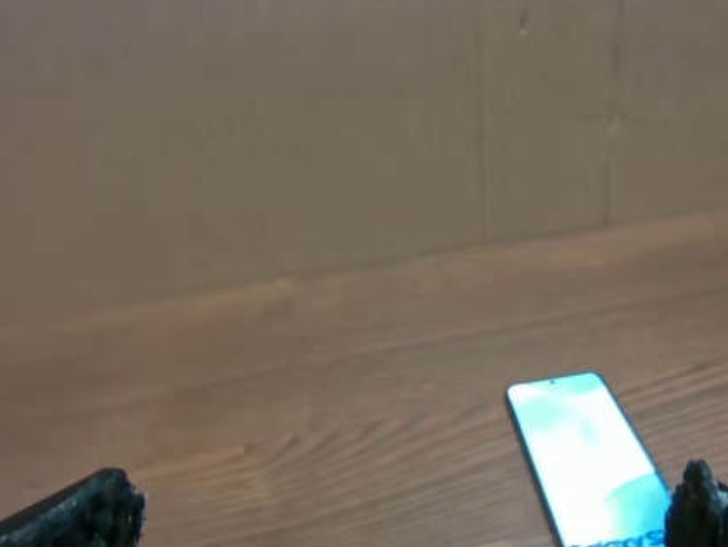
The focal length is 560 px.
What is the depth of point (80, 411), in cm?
47.9
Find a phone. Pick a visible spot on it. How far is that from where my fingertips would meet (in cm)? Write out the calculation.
Where the fingertips would meet: pixel (405, 501), depth: about 9.5 cm
Phone: pixel (600, 483), depth: about 35.1 cm
Ahead = object depth - fingertip depth = 35.1 - 9.5 = 25.6 cm
Right of the fingertips: about 11.9 cm
Down from the fingertips: about 8.0 cm
Total distance = sqrt(ahead^2 + right^2 + down^2) = sqrt(25.6^2 + 11.9^2 + 8.0^2) = 29.3 cm
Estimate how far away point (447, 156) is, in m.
0.597
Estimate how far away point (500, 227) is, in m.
0.647
